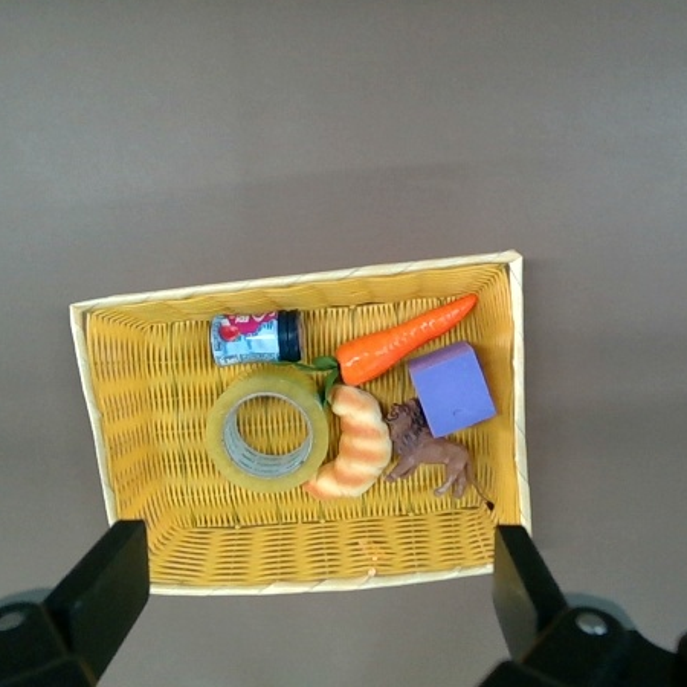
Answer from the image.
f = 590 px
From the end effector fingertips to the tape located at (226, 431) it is 40.0 cm.
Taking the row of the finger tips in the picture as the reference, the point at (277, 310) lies above it.
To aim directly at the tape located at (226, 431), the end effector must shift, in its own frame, down.
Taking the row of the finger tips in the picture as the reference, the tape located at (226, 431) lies above it.
